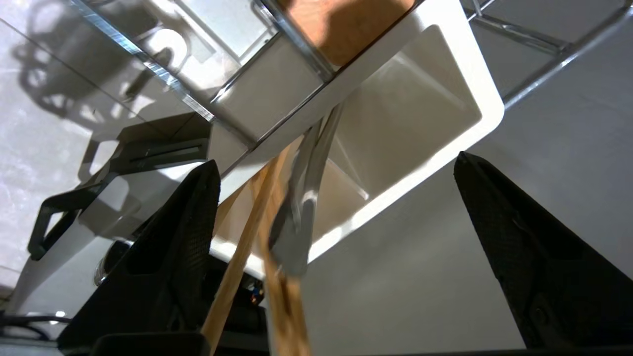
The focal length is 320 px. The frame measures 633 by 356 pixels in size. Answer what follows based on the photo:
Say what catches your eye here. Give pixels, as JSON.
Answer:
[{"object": "slim metal utensil", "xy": [303, 212]}, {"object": "white utensil cup", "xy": [445, 113]}]

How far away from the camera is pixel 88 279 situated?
64.7cm

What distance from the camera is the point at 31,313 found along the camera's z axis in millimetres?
651

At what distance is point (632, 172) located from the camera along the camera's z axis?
1.468ft

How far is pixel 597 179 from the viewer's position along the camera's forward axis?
470 millimetres
